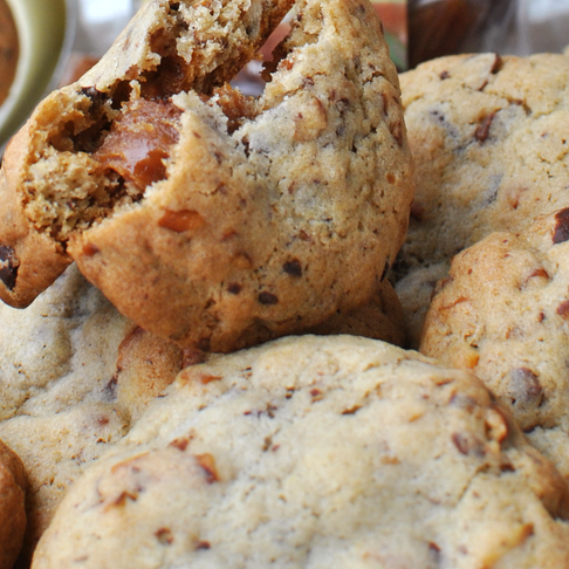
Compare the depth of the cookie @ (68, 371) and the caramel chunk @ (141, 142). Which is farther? cookie
